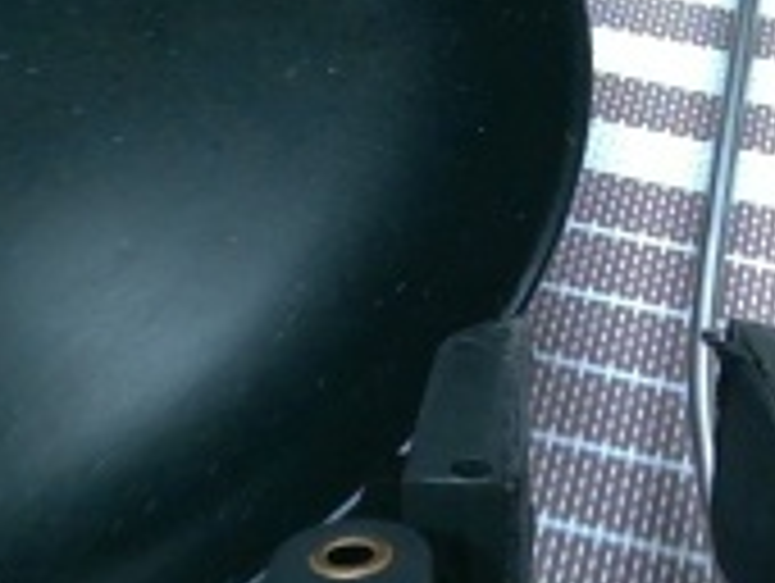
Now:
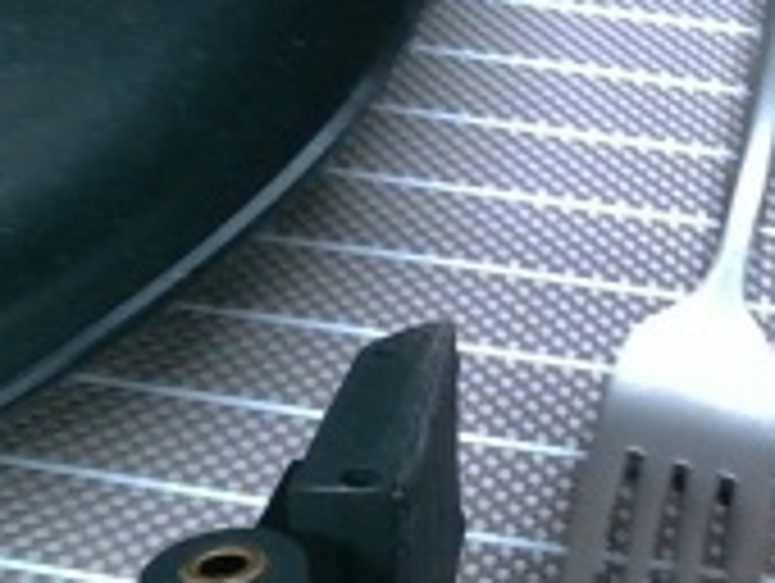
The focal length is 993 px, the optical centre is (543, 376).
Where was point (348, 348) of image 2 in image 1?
out of view
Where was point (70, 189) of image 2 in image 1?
[169, 425]
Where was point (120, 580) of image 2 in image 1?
out of view
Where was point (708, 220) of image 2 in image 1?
out of view
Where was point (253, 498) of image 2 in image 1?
out of view
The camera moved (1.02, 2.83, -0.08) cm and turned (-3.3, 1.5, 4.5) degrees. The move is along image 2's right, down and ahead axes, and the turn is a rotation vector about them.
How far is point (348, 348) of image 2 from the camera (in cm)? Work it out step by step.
Match in image 1: out of view, so can't triangulate
Depth by eye ~ 13.4 cm
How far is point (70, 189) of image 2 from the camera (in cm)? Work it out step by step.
Match in image 1: (169, 425)
Lens distortion: small
With the camera's turn undone = (169, 425) rotated by (3.3, -1.5, -4.5) degrees = (143, 398)
Parallax in y = 398 - 189 = 209 px
Pixels from centre = 398 - 376 = 22 px
Depth = (focal length * move down - pixels from centre * move ahead) / parallax = (993 * 2.83 - 22 * (-0.08)) / 209 = (2810.19 - (-1.76)) / 209 = 2811.95 / 209 = 13.5 cm
